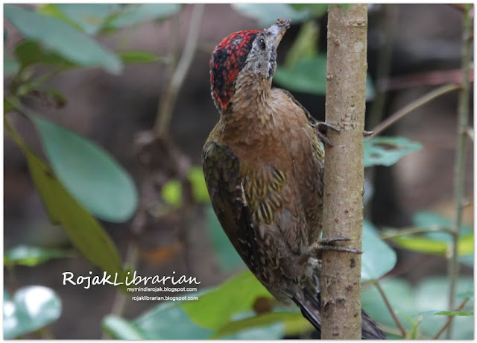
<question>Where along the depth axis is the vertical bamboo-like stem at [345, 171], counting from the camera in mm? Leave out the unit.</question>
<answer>576</answer>
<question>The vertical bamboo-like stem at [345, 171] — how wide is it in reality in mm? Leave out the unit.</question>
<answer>25</answer>
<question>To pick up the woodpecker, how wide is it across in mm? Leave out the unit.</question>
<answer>99</answer>
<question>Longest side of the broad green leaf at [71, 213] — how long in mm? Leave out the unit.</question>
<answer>161</answer>
